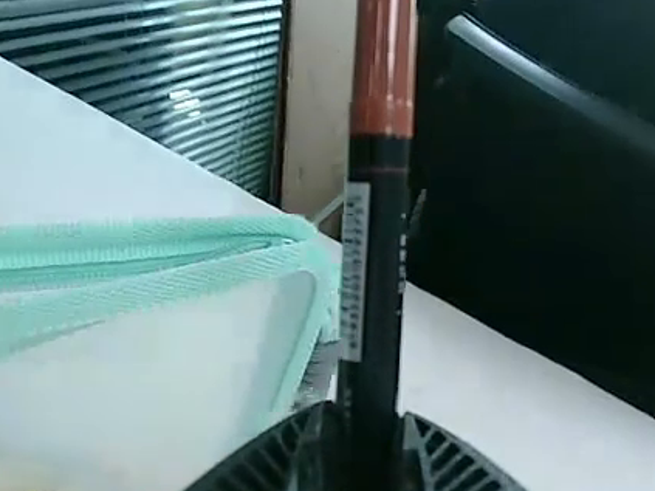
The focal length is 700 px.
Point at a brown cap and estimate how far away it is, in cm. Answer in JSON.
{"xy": [383, 104], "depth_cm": 12.4}
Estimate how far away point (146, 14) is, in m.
0.979
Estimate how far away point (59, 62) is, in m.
0.886
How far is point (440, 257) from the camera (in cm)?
70.2
